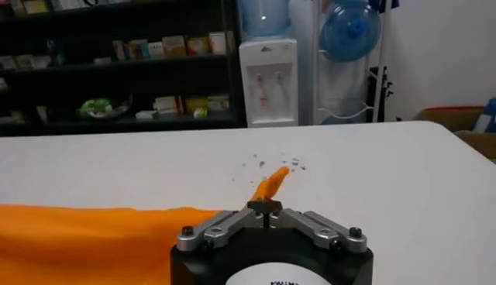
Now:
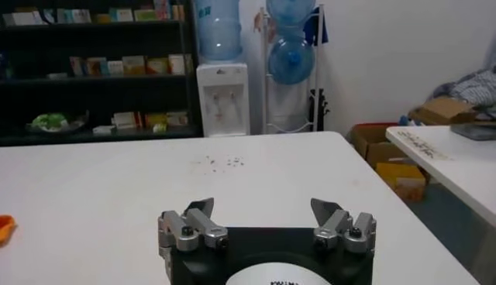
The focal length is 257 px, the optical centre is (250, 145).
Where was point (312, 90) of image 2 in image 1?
[373, 69]
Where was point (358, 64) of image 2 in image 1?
[433, 34]
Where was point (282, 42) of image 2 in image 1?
[339, 10]
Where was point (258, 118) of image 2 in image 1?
[308, 102]
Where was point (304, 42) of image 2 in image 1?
[367, 7]
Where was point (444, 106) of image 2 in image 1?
out of view
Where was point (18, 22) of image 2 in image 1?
[64, 5]
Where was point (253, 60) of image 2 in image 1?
[303, 35]
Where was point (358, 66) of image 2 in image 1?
[433, 37]
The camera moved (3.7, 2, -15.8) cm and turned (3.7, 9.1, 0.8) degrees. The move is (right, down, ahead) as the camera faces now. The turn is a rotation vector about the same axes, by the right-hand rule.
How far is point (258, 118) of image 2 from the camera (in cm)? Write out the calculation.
Match in image 1: (308, 102)
Lens distortion: small
With the camera's turn undone = (308, 102) rotated by (-3.7, -9.1, -0.8) degrees = (265, 119)
Disparity in x = 265 - 258 = 7 px, too small to triangulate
Estimated depth ≈ 198.9 cm
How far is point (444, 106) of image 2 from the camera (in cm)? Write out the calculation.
Match in image 1: out of view, so can't triangulate
Estimated depth ≈ 175.3 cm
